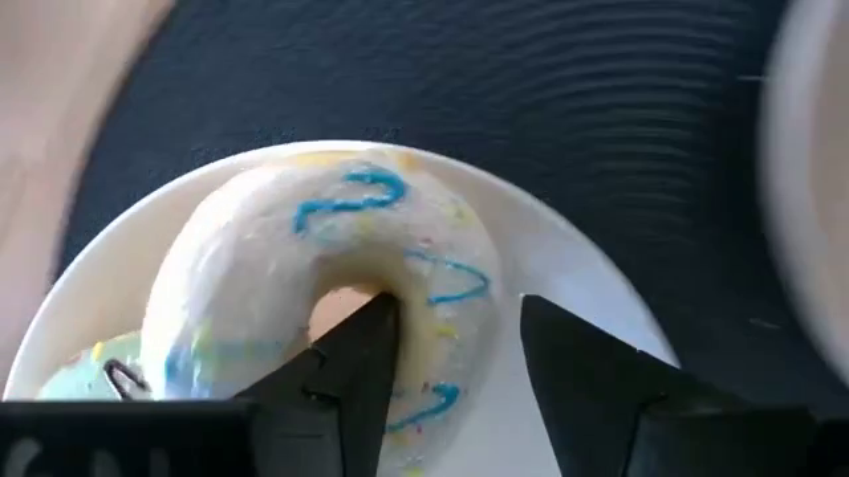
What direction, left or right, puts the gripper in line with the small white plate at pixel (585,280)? right
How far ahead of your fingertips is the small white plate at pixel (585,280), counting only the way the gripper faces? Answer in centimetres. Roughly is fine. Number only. 2
